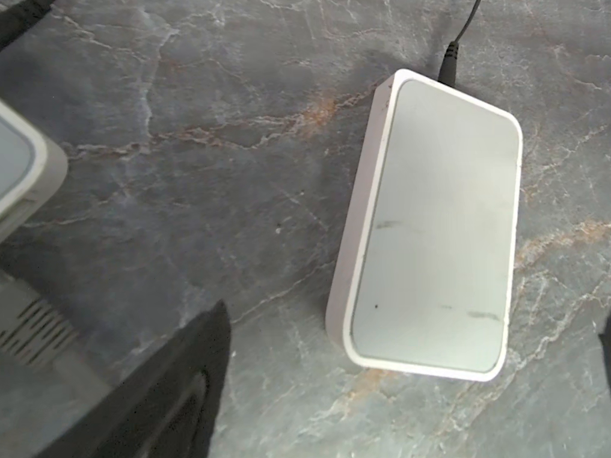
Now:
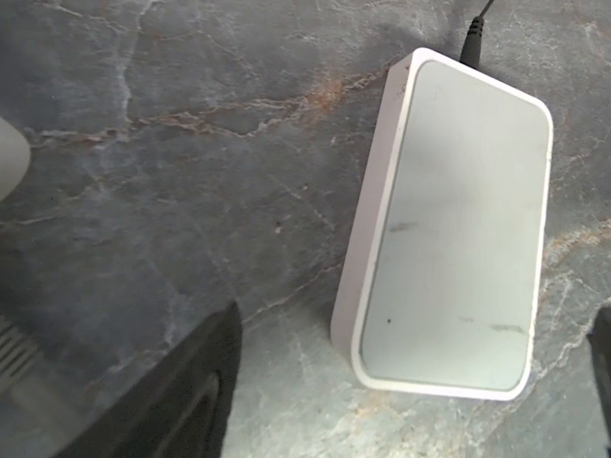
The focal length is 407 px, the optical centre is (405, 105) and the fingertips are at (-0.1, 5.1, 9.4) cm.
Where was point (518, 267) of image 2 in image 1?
[493, 261]
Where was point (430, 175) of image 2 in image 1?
[411, 180]
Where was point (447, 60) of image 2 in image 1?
[425, 79]
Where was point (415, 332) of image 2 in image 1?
[400, 317]
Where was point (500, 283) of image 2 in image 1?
[476, 275]
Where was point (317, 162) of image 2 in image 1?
[312, 171]
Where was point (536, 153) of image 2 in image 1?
[508, 160]
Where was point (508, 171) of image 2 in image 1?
[482, 176]
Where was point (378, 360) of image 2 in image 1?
[367, 341]
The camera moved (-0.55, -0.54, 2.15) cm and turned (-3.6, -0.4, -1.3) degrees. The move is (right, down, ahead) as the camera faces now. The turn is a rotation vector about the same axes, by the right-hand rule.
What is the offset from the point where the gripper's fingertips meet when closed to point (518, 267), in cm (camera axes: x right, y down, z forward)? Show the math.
In image 1: (493, 261)
Lens distortion: small
Corrected for the turn = (493, 261) rotated by (3.6, 0.4, 1.3) degrees = (491, 234)
Shift in y = 234 - 267 = -33 px
Pixels from centre = 234 - 105 = 129 px
Depth = (focal length * move down - pixels from centre * move ahead) / shift = (407 * (-0.54) - 129 * 2.15) / (-33) = (-219.78 - 277.35) / (-33) = -497.13 / (-33) = 15.1 cm
Right of the camera ~ 4.2 cm
Down from the camera ~ 5.6 cm
Offset = (right, down, depth) - fingertips = (4.2, 5.6, 15.1) - (-0.1, 5.1, 9.4) = (4.3, 0.5, 5.7) cm
Is that point where the fingertips would close? no
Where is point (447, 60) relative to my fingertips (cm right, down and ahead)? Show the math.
In image 1: (425, 79)
Lens distortion: small
Corrected for the turn = (425, 79) rotated by (3.6, 0.4, 1.3) degrees = (429, 54)
Shift in x = 429 - 447 = -18 px
Pixels from centre = 429 - 405 = 24 px
Depth = (focal length * move right - pixels from centre * move ahead) / shift = (407 * (-0.55) - 24 * 2.15) / (-18) = (-223.85 - 51.6) / (-18) = -275.45 / (-18) = 15.3 cm
Right of the camera = (x - centre x) * depth / focal length = (447 - 405) * 15.3 / 407 = 1.6 cm
Down from the camera = (y - centre y) * depth / focal length = (60 - 105) * 15.3 / 407 = -1.7 cm
Offset = (right, down, depth) - fingertips = (1.6, -1.7, 15.3) - (-0.1, 5.1, 9.4) = (1.7, -6.8, 5.9) cm
Is that point where the fingertips would close? no
